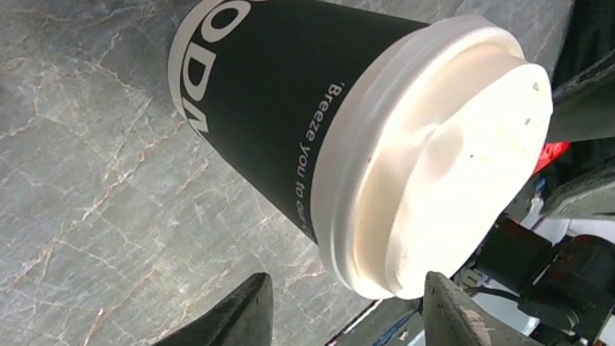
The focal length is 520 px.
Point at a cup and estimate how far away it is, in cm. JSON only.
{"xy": [374, 112], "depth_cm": 11.6}
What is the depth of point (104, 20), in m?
0.169
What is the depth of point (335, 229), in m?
0.123
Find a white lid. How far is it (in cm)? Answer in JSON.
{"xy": [434, 141], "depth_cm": 12.0}
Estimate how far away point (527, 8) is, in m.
0.383
